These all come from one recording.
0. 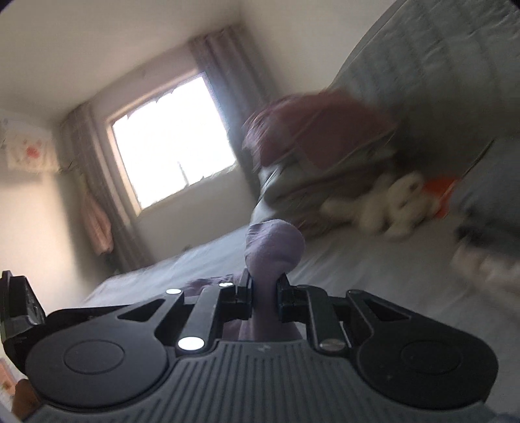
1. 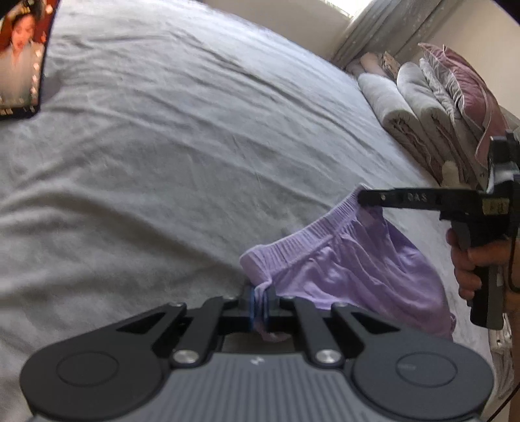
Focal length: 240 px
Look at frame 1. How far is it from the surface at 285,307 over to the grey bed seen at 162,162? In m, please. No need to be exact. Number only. 0.16
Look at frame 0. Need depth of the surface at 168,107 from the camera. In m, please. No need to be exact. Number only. 2.53
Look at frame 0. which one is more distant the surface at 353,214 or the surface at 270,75 surface at 270,75
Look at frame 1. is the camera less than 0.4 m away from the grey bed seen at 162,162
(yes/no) yes
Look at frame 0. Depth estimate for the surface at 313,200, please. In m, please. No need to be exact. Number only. 0.77
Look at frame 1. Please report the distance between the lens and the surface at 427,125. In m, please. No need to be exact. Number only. 0.66
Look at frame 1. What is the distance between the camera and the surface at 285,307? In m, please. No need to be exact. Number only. 0.10
